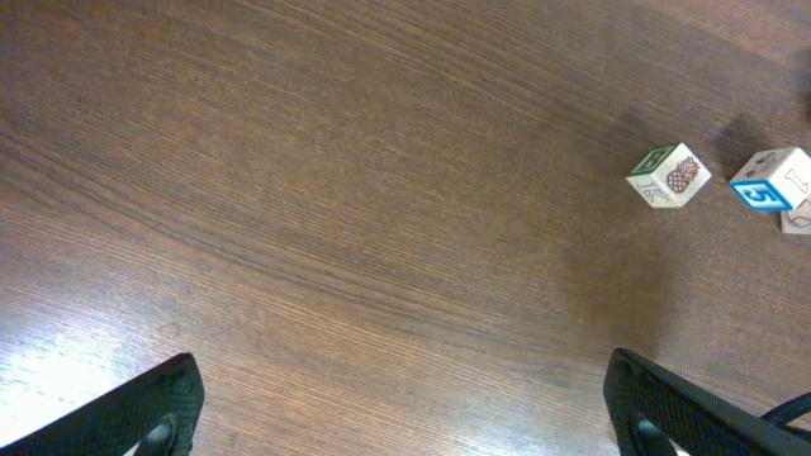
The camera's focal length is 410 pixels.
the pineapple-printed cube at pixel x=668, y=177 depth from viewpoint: 0.263m
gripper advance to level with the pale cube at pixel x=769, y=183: 0.184m
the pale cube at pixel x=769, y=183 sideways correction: Right: 0.240m
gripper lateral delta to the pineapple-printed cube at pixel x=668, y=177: Right: 0.169m
